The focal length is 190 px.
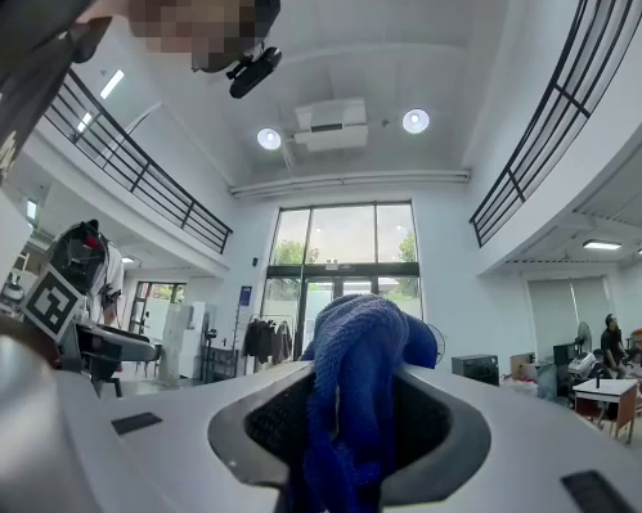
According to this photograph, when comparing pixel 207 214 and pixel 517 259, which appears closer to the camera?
pixel 517 259

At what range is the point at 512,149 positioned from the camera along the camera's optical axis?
199.4cm

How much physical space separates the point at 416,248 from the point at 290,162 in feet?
12.25

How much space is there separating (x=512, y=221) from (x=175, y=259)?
6.32m

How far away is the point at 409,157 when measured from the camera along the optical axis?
4532 millimetres

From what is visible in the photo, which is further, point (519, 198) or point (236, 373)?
point (236, 373)

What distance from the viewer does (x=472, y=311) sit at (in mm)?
2917

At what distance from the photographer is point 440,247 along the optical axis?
11.853 feet

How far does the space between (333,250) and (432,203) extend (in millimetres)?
2630

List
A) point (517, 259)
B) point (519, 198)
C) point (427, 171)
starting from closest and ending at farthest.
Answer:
point (519, 198) < point (517, 259) < point (427, 171)

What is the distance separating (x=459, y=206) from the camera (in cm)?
383.4

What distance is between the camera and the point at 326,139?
4011mm

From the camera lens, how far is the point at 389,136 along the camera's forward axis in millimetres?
4213

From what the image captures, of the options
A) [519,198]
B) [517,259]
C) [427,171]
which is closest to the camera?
[519,198]

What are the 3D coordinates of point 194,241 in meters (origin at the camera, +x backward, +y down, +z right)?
(-3.760, -0.336, -2.605)

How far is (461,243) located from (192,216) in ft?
19.49

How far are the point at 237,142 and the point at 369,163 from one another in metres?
3.66

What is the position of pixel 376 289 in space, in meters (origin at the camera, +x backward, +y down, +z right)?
(-3.888, 0.698, 1.144)

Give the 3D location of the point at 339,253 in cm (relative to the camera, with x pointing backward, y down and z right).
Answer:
(-447.2, -6.2, 41.1)

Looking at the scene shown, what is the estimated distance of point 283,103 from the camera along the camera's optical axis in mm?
3914

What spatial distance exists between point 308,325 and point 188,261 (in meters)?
2.86

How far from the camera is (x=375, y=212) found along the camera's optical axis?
468.4 cm

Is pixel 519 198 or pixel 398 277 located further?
pixel 398 277
